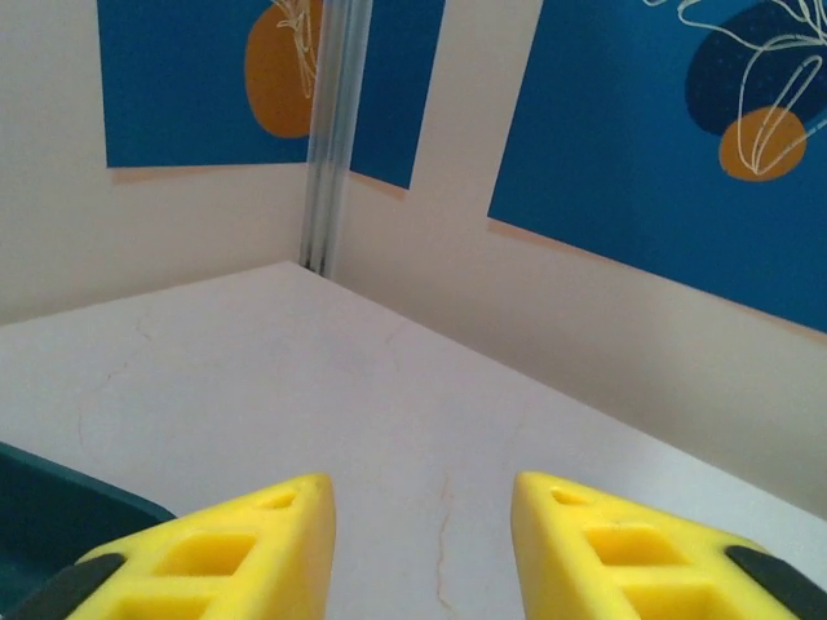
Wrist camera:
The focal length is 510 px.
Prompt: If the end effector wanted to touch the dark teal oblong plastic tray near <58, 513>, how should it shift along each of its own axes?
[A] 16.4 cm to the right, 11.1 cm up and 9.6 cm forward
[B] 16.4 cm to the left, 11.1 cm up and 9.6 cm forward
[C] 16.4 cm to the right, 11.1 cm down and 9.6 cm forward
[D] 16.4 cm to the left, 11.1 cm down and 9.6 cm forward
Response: [D]

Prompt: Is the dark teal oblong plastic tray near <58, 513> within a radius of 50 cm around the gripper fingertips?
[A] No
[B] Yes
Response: [B]

